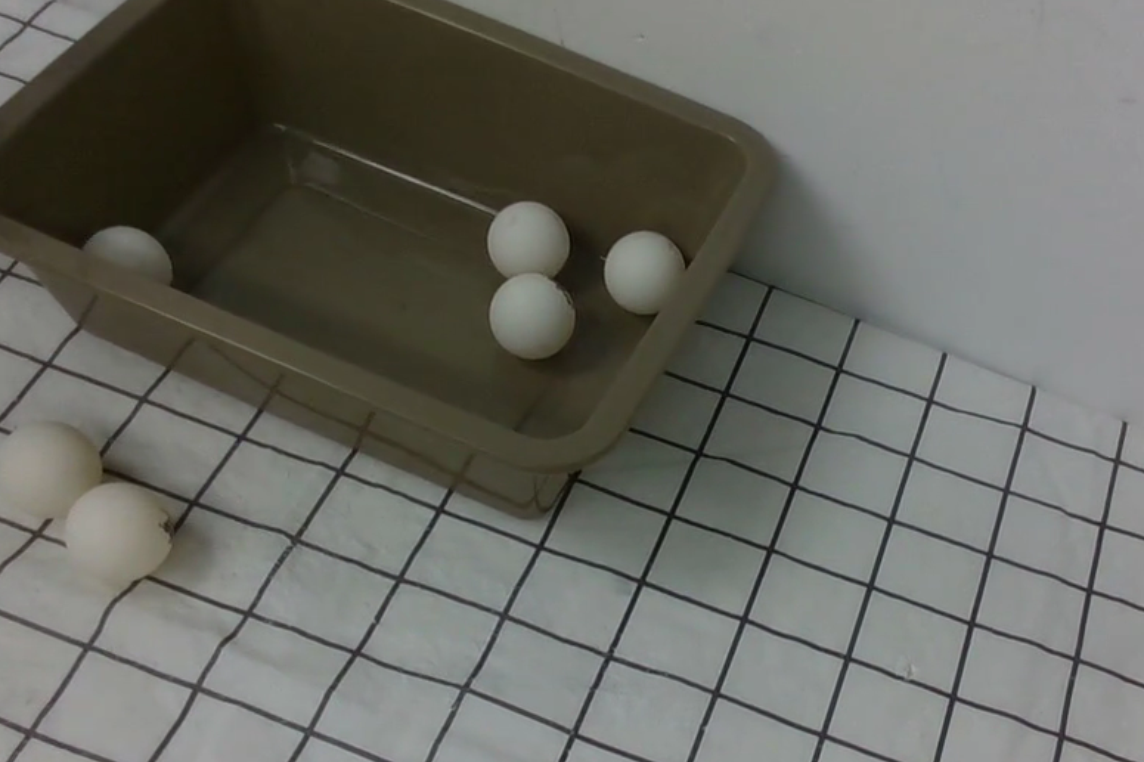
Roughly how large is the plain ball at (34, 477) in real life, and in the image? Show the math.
Real size ≈ 4.2 cm
Edges: (9, 503), (79, 433)
Size in pixels = √((79 − 9)² + (503 − 433)²) = 99 px
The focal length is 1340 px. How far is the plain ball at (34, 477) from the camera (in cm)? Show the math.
Depth = focal length × real size / size in pixels = 1340 × 4.2 / 99 = 56.8 cm
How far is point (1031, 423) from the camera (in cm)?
67.7
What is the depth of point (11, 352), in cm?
62.9
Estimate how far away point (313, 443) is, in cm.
61.4
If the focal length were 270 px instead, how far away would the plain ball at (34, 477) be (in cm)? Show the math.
Depth = focal length × real size / size in pixels = 270 × 4.2 / 99 = 11.5 cm
